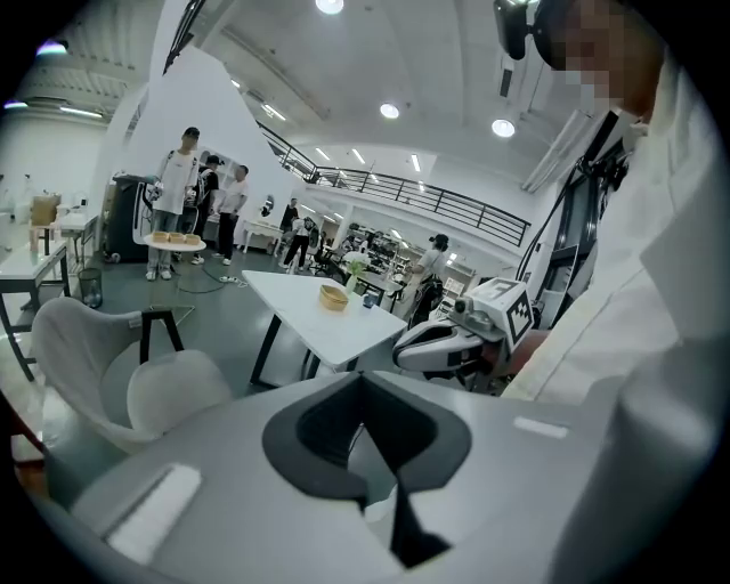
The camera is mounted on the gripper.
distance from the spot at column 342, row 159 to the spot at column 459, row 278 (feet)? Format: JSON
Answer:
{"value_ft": 20.6}
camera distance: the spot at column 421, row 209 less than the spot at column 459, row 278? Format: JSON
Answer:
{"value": true}
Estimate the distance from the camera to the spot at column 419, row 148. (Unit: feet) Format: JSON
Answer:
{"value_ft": 13.9}
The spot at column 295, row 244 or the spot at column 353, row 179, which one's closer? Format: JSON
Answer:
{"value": "spot at column 295, row 244"}
